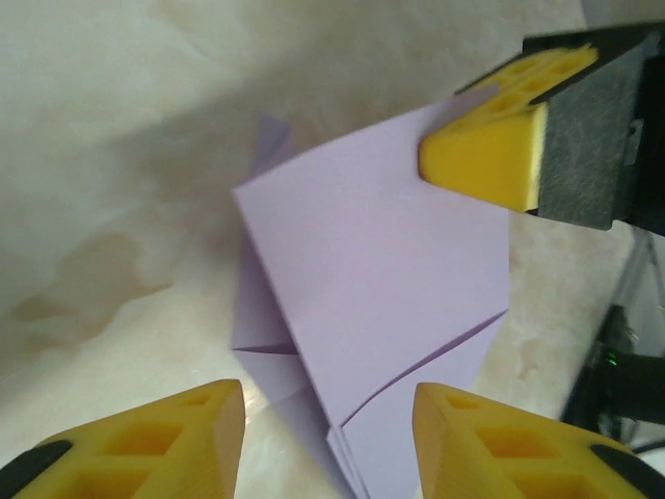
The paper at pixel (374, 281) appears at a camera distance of 145 mm.
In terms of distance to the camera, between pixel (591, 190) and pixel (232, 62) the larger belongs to pixel (232, 62).
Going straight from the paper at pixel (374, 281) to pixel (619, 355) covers 383 mm.
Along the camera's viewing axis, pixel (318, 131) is 194 mm out.
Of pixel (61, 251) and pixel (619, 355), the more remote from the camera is pixel (619, 355).
